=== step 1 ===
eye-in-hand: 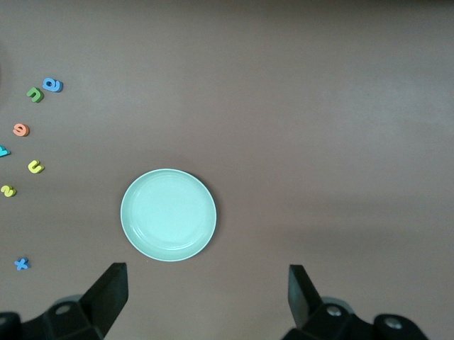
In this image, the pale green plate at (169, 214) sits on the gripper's left.
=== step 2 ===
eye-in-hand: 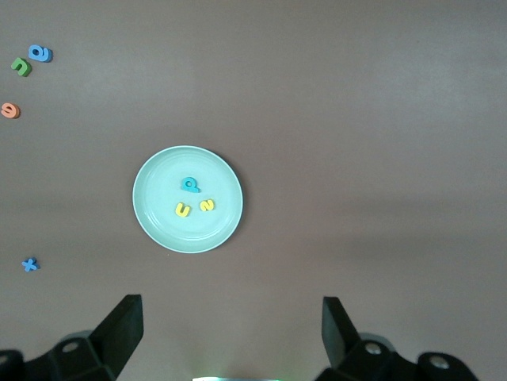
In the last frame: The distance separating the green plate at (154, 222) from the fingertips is 18 inches.
